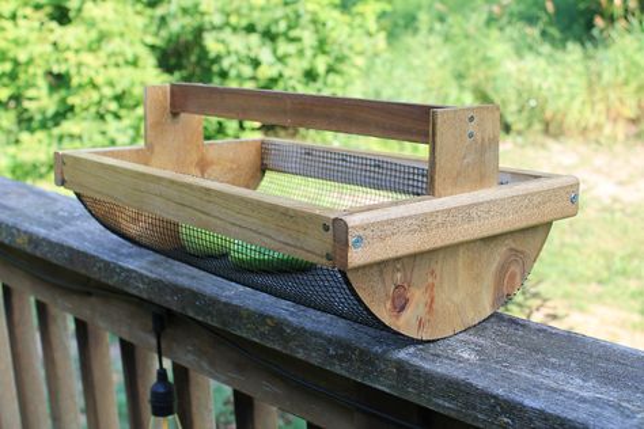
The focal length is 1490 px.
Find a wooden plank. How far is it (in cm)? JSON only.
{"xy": [207, 205], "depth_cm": 145.4}
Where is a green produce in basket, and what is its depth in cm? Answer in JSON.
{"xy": [265, 259], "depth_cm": 148.9}
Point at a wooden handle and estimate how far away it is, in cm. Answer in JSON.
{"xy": [306, 110], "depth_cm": 154.6}
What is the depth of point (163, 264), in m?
1.673
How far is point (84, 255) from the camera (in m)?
1.750
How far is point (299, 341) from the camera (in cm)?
146.1
